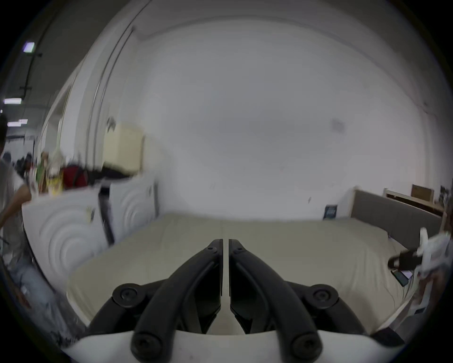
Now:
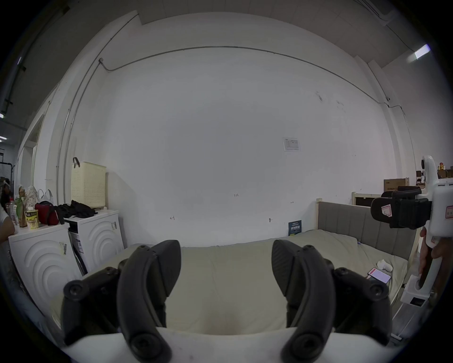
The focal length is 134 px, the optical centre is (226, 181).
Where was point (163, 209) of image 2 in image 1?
[203, 176]
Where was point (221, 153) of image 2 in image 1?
[269, 125]
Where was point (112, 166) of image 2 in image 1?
[148, 132]
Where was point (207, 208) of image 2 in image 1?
[250, 179]
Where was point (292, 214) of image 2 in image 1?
[330, 198]
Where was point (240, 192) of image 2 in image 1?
[285, 167]
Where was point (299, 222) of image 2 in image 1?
[335, 207]
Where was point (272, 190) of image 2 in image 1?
[315, 169]
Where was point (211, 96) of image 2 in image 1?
[258, 67]
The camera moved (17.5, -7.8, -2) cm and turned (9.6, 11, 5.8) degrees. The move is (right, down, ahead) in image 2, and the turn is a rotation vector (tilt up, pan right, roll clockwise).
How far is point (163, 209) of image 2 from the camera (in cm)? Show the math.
Same point in image 1: (203, 176)
Lens distortion: too large to triangulate
Depth: about 122.4 cm
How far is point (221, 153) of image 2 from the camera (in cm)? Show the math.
Same point in image 1: (269, 125)
Lens distortion: too large to triangulate
Depth: about 130.1 cm
